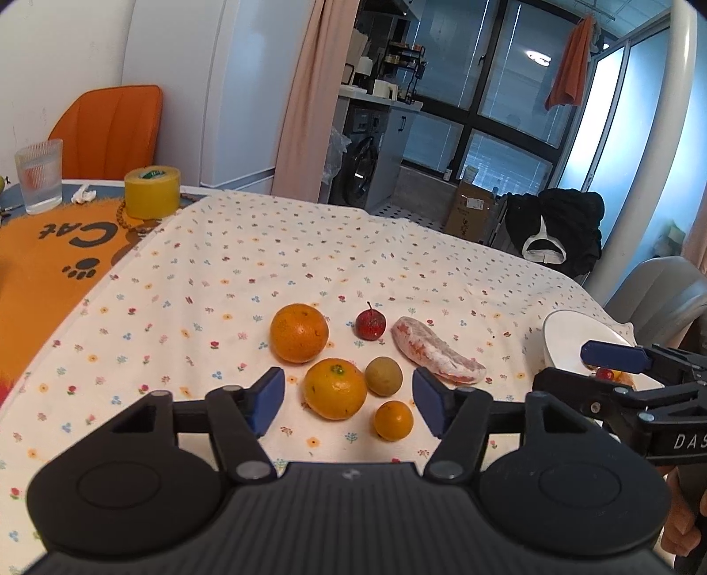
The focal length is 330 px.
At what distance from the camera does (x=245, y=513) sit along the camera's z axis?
1.81 inches

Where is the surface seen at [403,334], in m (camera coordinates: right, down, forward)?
(0.043, 0.032, 0.266)

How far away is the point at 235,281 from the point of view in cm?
29.3

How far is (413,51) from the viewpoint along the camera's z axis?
2109 millimetres

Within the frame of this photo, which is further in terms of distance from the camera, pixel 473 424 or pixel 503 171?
pixel 503 171

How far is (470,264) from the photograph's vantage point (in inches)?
17.65

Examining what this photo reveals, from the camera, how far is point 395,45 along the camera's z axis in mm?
2118

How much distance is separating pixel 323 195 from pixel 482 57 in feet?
6.39

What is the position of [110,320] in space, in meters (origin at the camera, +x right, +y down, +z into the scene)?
(-0.189, 0.020, 0.209)

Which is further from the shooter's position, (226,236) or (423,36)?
(423,36)

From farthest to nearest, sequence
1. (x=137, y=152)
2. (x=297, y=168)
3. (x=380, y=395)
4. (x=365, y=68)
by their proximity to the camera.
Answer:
(x=365, y=68) → (x=297, y=168) → (x=137, y=152) → (x=380, y=395)

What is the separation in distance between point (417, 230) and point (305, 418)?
36.3 cm

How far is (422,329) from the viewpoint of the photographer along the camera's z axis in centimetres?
27.3

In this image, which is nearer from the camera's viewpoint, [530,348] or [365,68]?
[530,348]

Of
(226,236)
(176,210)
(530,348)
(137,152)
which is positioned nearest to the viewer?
(530,348)

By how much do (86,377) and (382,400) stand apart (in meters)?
0.21

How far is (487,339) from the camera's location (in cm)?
31.0

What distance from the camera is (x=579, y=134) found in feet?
5.76

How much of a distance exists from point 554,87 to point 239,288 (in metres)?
2.30

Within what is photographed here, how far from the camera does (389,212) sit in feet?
8.56

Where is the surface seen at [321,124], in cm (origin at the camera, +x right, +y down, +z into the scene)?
(-10.8, -64.3, 111.9)

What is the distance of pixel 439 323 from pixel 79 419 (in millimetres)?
310

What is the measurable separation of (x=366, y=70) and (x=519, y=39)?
141.1 centimetres
